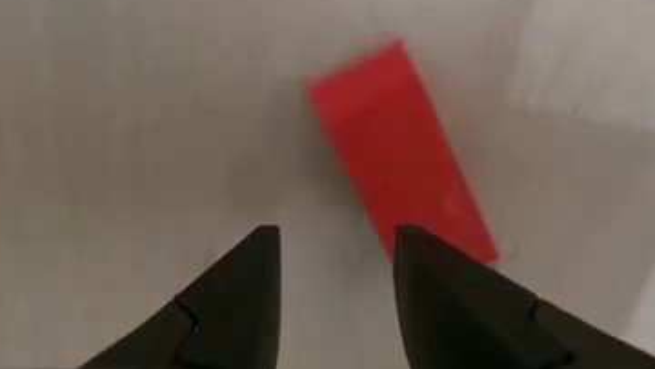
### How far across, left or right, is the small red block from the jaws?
1.0 cm right

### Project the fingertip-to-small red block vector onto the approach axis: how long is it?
0.6 cm

